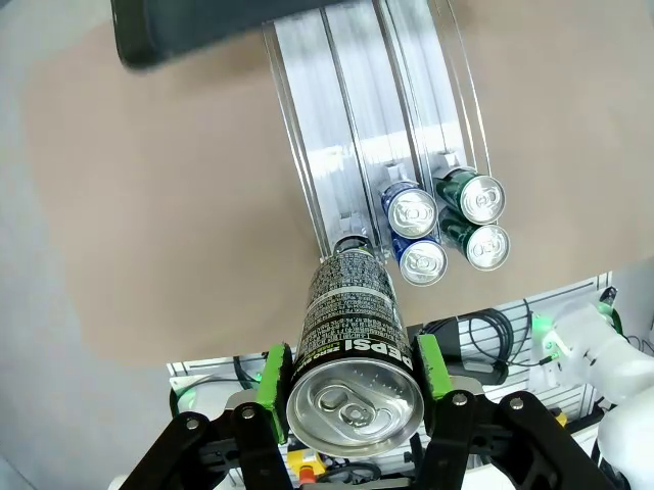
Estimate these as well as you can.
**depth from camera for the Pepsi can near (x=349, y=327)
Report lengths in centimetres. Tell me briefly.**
About 13.6 cm from the camera.

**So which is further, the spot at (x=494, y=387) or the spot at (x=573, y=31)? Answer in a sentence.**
The more distant is the spot at (x=494, y=387).

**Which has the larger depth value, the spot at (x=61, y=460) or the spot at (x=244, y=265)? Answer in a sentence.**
The spot at (x=61, y=460) is the more distant one.

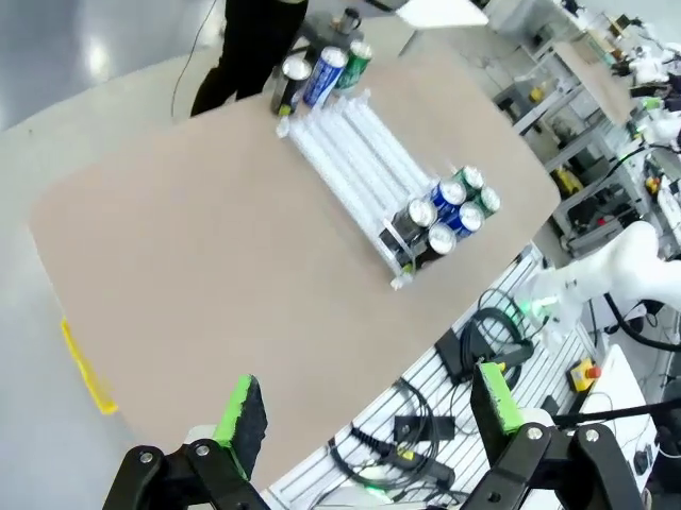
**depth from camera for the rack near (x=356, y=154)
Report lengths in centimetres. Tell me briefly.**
About 75.2 cm from the camera.

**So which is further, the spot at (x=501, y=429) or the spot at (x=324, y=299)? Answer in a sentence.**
The more distant is the spot at (x=324, y=299).

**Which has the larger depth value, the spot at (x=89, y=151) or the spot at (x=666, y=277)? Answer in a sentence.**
The spot at (x=89, y=151) is the more distant one.

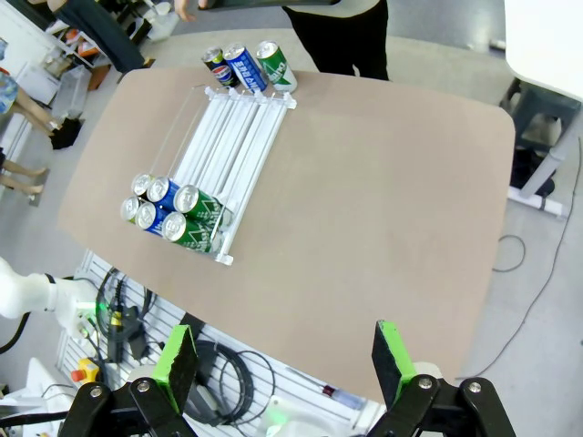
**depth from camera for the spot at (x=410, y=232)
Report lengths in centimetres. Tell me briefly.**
About 54.8 cm from the camera.

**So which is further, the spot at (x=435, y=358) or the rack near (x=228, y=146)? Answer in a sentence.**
The more distant is the rack near (x=228, y=146).

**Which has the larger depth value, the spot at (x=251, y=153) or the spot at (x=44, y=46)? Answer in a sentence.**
The spot at (x=44, y=46) is the more distant one.

